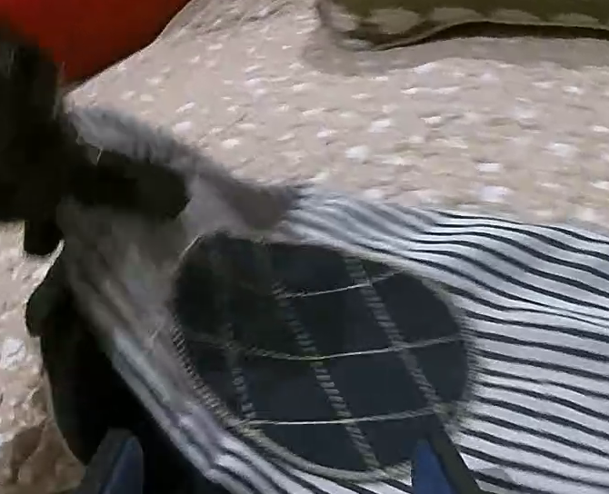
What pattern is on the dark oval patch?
It has a checked grid of pale lines running across it.

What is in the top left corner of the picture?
It is a smooth, rounded red or orange object, only partly in view.

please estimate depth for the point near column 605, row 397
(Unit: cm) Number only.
15.3

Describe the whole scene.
A piece of striped black and white fabric with a dark oval patch lies on a beige, speckled surface. Blurry dark and grey shapes are at the left, with part of a red object above them and an olive-coloured item along the top right. Two blue-tipped gripper fingers show at the bottom edge.

